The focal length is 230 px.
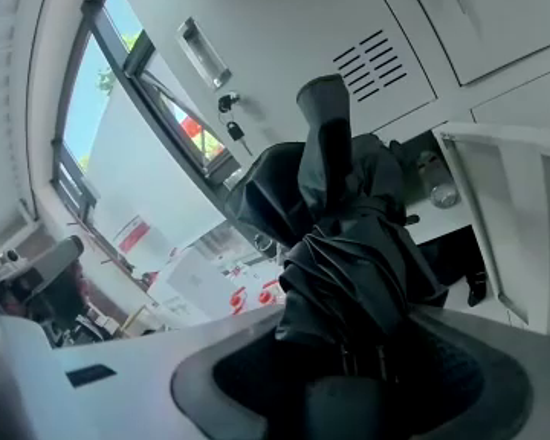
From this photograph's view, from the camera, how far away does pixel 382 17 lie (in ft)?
0.572

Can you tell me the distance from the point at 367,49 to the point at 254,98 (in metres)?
0.165

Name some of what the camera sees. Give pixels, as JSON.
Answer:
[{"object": "umbrella", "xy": [346, 231]}]

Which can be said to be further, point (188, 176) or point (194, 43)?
point (188, 176)

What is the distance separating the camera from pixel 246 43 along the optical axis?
0.258m

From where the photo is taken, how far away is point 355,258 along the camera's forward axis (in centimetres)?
9.3

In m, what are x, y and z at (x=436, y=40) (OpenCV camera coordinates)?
(0.163, -0.197, 0.162)

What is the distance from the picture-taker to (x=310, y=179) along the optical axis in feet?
0.380

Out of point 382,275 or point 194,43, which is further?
point 194,43

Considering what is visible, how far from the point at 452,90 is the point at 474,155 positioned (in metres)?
0.082

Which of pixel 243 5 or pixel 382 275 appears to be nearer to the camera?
pixel 382 275

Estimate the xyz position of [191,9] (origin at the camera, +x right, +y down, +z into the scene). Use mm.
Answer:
(-140, -285, 257)

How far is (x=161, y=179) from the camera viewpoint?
69.04 inches

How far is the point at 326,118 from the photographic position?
0.338 ft

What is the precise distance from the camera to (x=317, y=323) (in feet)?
0.297

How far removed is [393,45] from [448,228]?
1.149ft

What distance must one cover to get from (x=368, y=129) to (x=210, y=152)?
1.436 m

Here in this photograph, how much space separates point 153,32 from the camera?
301 mm
